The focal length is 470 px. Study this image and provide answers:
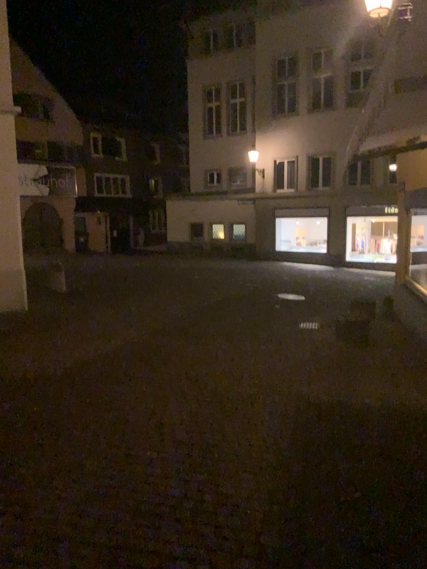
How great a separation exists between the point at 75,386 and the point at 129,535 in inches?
94.6

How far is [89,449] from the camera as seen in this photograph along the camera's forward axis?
3.36 metres

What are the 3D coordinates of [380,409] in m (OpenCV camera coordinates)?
(1.54, 1.20, 4.36)

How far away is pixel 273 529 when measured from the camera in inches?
101

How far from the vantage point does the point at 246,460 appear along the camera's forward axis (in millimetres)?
3359

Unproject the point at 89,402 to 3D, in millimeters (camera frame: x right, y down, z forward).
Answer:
(-1111, 1116, 4262)

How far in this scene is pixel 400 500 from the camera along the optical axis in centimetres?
285

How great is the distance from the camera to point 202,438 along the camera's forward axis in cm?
368

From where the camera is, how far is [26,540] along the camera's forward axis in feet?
7.68

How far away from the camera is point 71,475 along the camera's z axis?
297cm

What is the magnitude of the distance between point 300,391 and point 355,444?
1.11 m

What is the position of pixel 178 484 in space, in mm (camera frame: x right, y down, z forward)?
(-216, 1287, 2957)

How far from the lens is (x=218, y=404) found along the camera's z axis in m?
4.37

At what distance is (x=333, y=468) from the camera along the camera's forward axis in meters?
3.29
